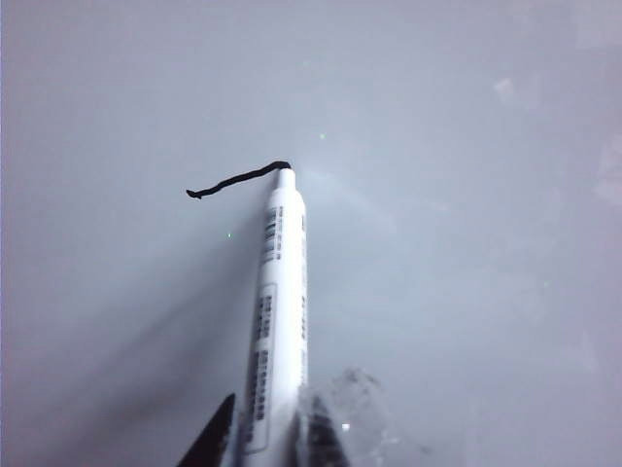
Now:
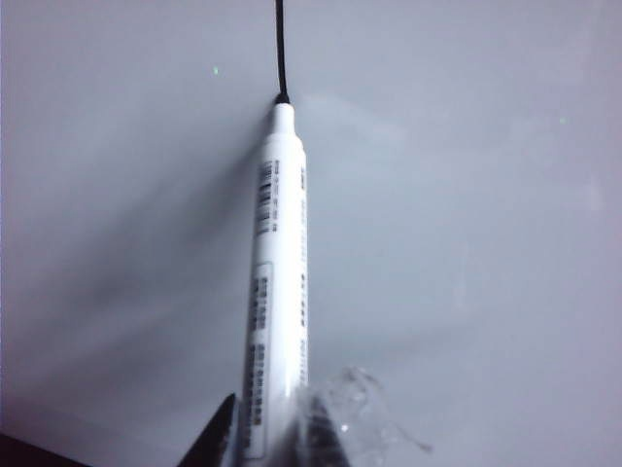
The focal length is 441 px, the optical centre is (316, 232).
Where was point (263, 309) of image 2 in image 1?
moved
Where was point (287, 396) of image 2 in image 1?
moved
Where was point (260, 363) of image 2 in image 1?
moved
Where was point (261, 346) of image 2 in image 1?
moved
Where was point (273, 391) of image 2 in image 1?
moved
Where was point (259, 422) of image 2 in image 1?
moved
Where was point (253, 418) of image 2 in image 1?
on the gripper
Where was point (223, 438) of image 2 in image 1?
on the gripper
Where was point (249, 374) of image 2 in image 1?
on the gripper
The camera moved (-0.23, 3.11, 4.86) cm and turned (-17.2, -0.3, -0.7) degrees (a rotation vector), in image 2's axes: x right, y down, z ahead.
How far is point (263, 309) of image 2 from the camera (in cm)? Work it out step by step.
Match in image 1: it moved, so can't triangulate
Depth ≈ 11.0 cm
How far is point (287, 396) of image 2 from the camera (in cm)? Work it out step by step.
Match in image 1: it moved, so can't triangulate
Depth ≈ 10.0 cm
